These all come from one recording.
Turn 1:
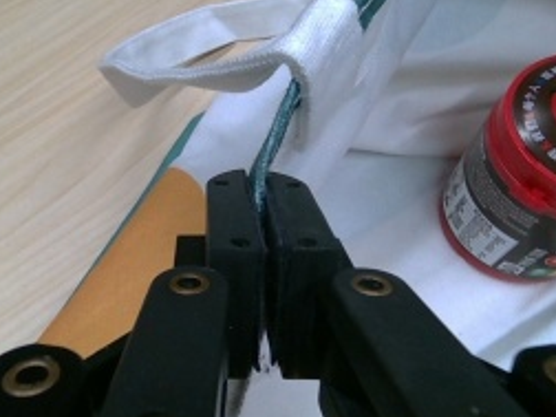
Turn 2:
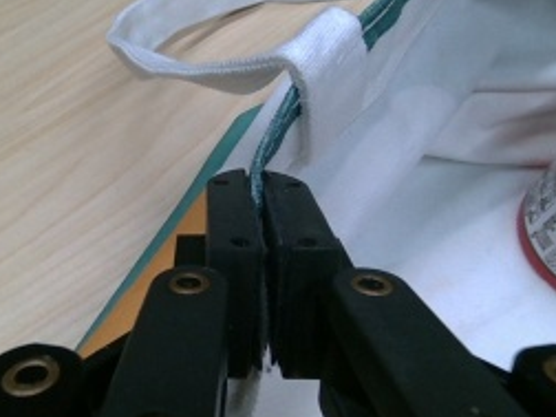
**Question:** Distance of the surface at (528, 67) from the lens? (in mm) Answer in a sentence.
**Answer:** Relative to the camera, the surface at (528, 67) sits at a depth of 210 millimeters.

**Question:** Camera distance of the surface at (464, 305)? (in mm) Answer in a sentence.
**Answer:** The estimated depth of the surface at (464, 305) from the camera is 197 millimeters.

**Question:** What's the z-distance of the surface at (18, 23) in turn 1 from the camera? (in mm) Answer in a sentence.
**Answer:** Looking through the camera, the surface at (18, 23) in turn 1 is about 286 millimeters away.

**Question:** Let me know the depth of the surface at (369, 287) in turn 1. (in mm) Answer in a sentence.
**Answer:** The surface at (369, 287) in turn 1 is at a depth of 79 millimeters.

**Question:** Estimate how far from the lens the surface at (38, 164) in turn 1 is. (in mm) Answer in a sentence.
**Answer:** From the lens, the surface at (38, 164) in turn 1 is about 243 millimeters away.

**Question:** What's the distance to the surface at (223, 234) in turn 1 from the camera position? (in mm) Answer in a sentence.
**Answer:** The surface at (223, 234) in turn 1 lies at roughly 87 millimeters from the camera.

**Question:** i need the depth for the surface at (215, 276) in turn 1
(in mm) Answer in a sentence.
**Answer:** The surface at (215, 276) in turn 1 has a depth from the camera of 76 millimeters.

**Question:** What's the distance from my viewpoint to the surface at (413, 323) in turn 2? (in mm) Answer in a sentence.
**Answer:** The depth at the surface at (413, 323) in turn 2 is 69 millimeters.

